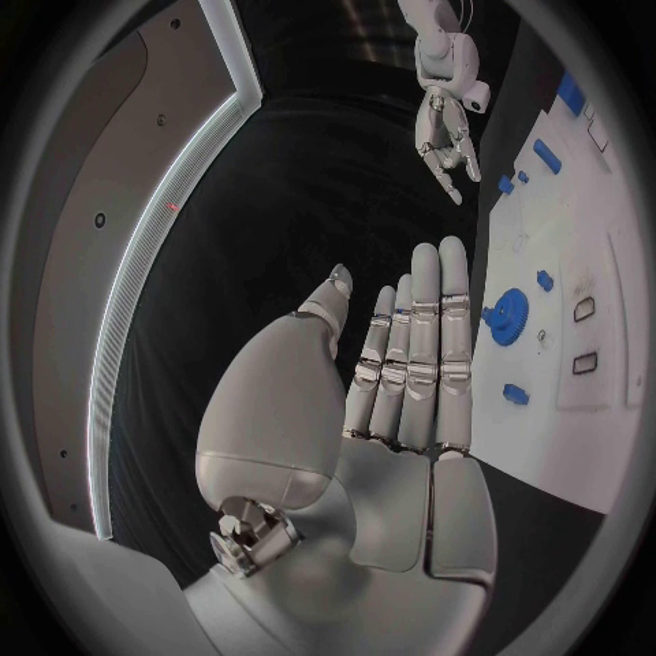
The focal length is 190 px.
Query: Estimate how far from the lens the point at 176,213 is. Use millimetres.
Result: 890 mm
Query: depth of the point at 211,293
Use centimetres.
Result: 70.4 cm
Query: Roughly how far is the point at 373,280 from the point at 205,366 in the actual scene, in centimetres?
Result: 68.8 cm
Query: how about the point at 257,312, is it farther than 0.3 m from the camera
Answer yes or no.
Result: Yes
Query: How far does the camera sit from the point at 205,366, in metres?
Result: 0.645 m
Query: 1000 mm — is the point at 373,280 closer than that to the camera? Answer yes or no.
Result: Yes
